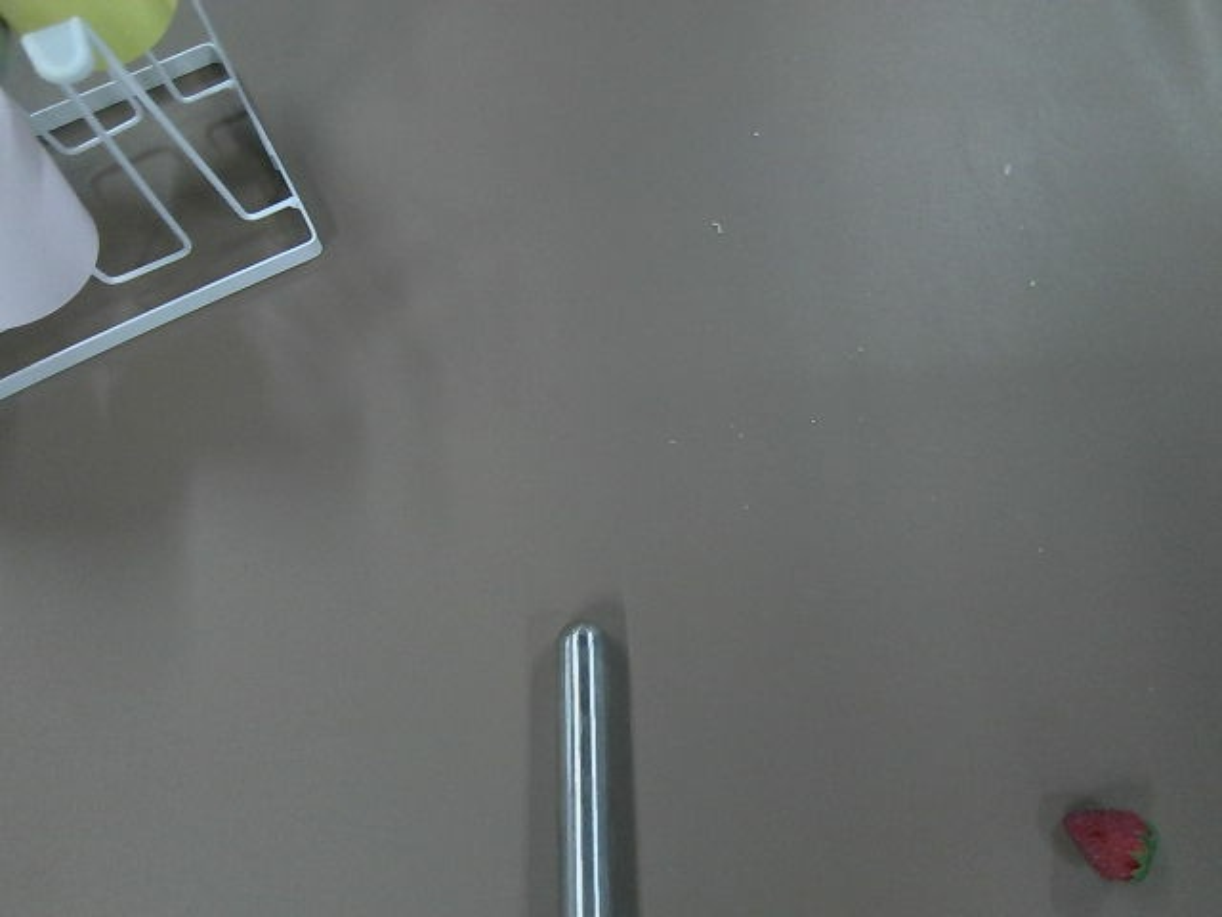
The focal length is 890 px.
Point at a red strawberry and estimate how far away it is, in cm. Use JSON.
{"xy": [1114, 839], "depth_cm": 39.6}
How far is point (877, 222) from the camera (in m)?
0.49
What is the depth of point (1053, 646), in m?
0.44
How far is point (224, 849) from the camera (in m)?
0.39
